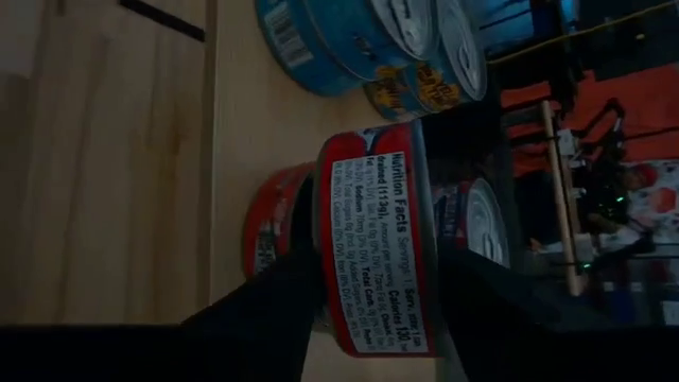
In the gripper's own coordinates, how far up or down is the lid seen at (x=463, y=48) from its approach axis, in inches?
2.6 up
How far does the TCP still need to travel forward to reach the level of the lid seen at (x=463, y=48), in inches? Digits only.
6.6
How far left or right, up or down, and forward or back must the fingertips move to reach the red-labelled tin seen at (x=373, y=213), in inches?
0.1 to the left, 0.8 up, 0.6 back
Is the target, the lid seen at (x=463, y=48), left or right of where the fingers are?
right
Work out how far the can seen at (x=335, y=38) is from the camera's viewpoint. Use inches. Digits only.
6.4
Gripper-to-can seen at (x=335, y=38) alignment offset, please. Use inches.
0.5 to the left, 2.6 up
